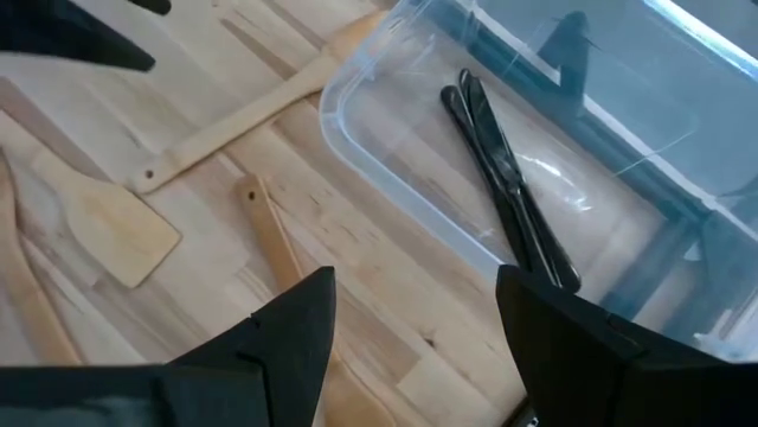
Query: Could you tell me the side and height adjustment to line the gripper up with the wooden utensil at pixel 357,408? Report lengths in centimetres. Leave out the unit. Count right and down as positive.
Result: [-3.5, 21.0]
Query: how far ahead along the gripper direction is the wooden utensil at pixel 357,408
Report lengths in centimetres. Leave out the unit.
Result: 14.7
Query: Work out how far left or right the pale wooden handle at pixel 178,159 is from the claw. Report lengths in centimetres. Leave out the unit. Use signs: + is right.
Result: -20.4
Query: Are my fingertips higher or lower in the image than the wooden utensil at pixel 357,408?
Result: higher
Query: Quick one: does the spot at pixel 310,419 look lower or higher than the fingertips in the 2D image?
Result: lower
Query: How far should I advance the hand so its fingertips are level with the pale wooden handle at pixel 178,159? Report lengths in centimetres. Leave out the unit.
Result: 25.2
